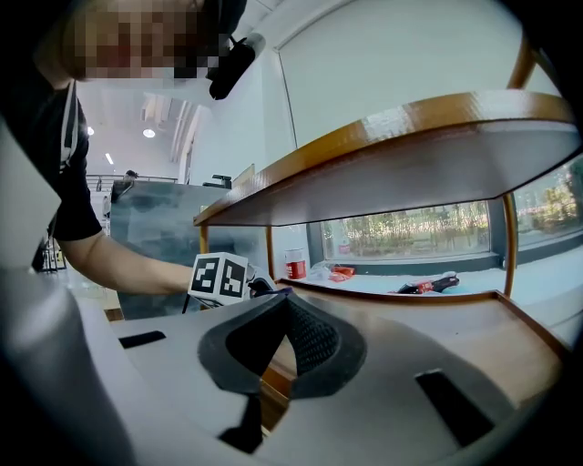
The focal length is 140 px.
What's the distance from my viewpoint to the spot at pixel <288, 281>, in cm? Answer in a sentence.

The spot at pixel <288, 281> appears at a camera distance of 53.6 cm.

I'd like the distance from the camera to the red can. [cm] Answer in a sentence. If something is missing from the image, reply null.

The red can appears at a camera distance of 56.7 cm.

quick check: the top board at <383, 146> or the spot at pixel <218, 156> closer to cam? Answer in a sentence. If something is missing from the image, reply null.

Of the two, the top board at <383, 146> and the spot at pixel <218, 156>, the one nearest the camera is the top board at <383, 146>.

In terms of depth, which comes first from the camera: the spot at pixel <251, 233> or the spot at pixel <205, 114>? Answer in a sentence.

Looking at the spot at pixel <251, 233> and the spot at pixel <205, 114>, what sits nearer the lens is the spot at pixel <251, 233>.

